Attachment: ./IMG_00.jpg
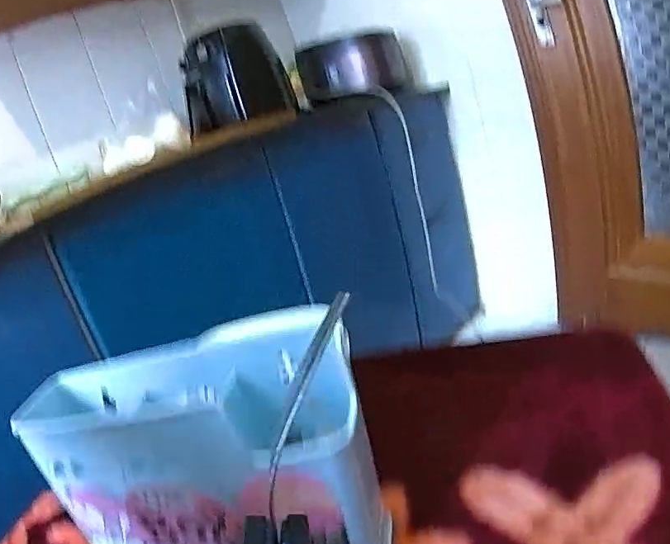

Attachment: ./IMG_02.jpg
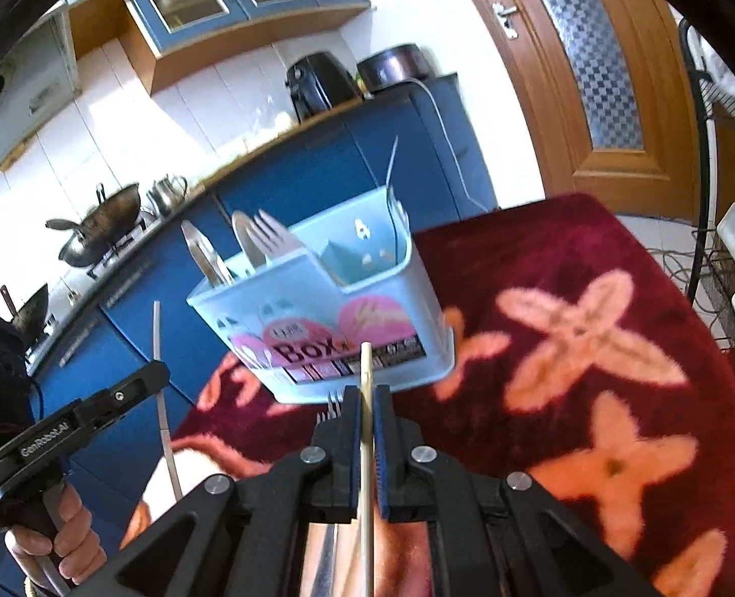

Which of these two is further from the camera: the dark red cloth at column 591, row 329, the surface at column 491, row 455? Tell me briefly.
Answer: The dark red cloth at column 591, row 329, I'd say.
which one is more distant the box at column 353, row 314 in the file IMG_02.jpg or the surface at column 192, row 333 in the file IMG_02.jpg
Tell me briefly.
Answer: the surface at column 192, row 333 in the file IMG_02.jpg
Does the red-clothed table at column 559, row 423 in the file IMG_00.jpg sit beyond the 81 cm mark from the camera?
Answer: no
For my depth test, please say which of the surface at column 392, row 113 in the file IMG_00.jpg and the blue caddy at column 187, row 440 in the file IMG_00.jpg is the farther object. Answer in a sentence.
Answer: I think the surface at column 392, row 113 in the file IMG_00.jpg.
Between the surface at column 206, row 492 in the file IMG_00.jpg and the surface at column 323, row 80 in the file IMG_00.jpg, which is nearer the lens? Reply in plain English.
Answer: Closer: the surface at column 206, row 492 in the file IMG_00.jpg
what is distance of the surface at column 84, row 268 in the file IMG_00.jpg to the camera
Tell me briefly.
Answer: Maybe 72.9 cm.
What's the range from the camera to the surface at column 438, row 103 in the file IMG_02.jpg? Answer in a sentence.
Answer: I'd estimate 113.9 cm.
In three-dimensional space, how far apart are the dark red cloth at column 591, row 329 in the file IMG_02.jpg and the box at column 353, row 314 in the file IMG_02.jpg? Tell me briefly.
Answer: Estimated: 18.8 cm.
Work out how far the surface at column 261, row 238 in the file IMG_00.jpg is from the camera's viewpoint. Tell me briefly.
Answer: 100.4 cm or so.
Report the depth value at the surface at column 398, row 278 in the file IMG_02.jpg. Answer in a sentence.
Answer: That's 19.3 cm.
